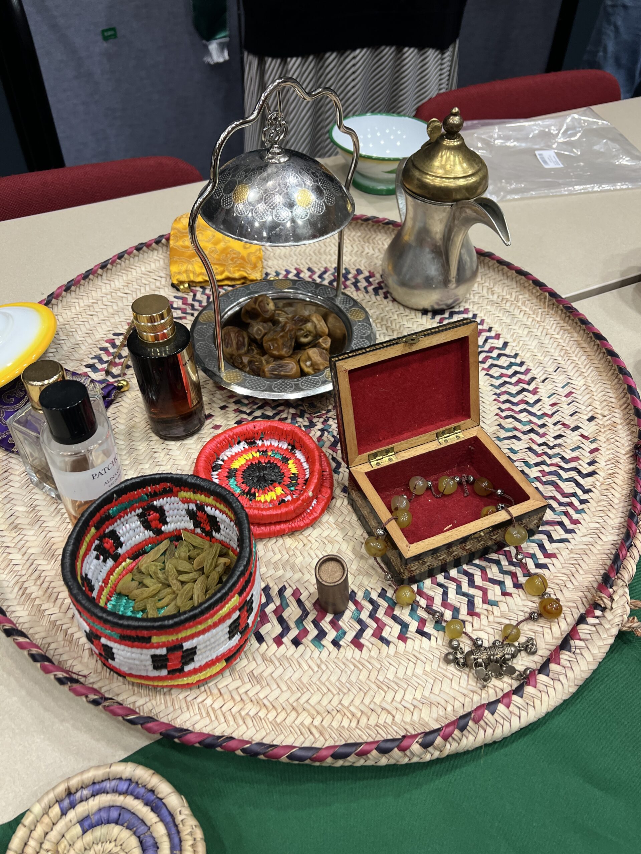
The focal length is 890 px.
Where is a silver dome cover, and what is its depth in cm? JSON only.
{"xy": [277, 199], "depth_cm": 76.5}
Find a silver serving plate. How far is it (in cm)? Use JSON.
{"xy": [277, 292], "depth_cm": 96.6}
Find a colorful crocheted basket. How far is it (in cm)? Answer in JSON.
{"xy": [120, 556], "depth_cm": 72.7}
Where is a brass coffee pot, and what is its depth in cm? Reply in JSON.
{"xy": [439, 220], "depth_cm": 91.1}
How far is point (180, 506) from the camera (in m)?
0.73
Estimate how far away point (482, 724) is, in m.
0.68
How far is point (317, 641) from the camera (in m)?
0.73
